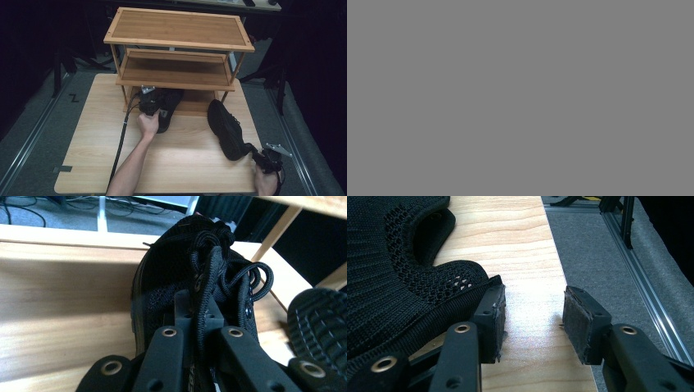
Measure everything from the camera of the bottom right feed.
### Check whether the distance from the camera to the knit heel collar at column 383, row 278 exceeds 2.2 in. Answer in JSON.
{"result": true}

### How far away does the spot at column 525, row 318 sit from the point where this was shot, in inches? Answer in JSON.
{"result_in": 4.6}

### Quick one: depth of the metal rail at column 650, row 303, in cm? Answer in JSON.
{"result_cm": 79.1}

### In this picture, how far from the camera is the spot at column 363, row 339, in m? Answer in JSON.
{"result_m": 0.081}

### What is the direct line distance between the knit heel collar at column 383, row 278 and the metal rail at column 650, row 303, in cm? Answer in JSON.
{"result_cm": 96.0}

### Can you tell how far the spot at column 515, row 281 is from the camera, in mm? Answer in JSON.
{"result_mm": 130}

